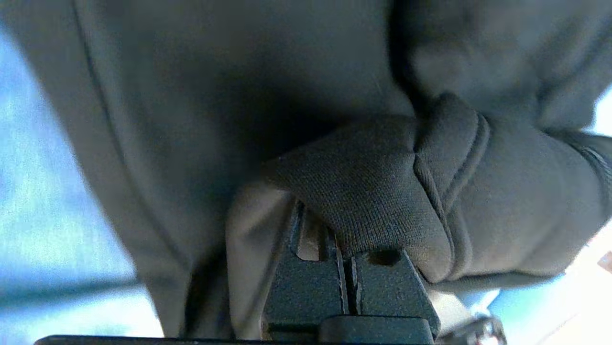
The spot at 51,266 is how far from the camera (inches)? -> Approximately 7.3 in
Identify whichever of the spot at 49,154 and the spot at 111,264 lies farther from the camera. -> The spot at 111,264
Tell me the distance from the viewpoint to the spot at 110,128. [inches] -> Approximately 6.0 in
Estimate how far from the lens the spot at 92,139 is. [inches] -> Approximately 6.1 in
